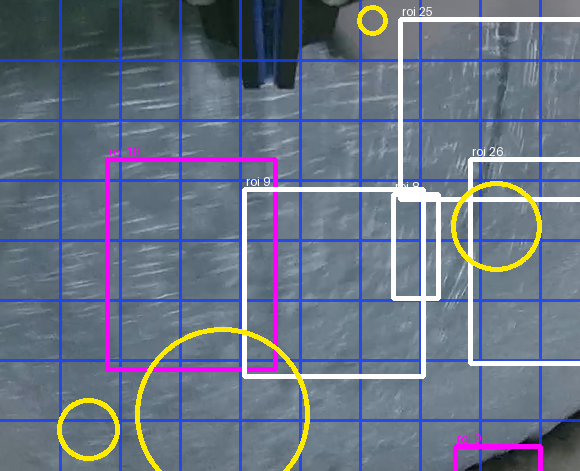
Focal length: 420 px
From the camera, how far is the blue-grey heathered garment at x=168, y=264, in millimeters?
184 mm

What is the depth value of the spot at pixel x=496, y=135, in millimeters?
181 mm

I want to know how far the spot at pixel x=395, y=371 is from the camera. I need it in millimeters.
295 mm

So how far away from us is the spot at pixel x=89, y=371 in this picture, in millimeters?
224 mm

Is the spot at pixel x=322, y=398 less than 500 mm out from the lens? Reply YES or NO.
YES

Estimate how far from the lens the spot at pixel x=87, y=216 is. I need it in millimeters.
159 mm

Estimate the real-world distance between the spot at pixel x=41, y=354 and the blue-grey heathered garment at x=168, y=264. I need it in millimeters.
109 mm

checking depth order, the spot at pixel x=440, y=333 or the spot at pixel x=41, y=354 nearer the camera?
the spot at pixel x=41, y=354

